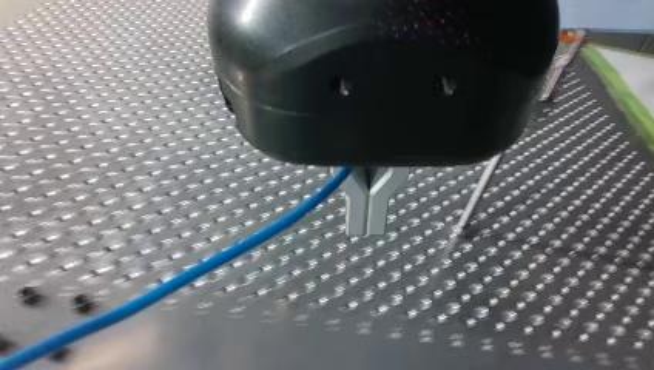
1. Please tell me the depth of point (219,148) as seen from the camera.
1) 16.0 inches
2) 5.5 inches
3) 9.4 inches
1)
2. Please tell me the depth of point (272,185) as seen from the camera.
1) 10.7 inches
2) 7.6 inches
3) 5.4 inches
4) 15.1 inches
4)
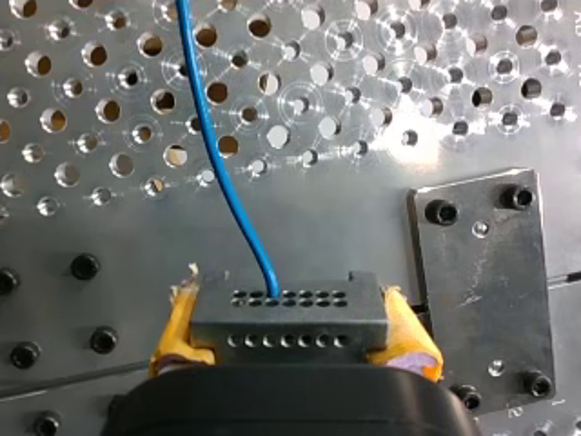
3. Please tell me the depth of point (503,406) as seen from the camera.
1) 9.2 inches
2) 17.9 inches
1)
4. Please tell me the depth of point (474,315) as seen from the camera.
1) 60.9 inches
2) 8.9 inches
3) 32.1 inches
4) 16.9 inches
2)
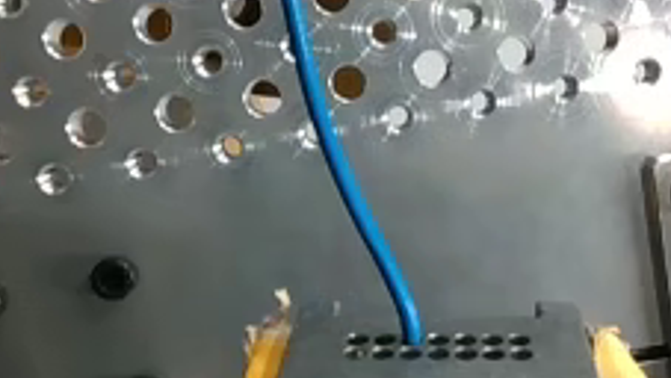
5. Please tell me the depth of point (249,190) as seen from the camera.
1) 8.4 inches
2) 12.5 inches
1)
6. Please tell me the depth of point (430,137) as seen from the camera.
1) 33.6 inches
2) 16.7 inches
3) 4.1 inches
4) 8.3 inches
4)
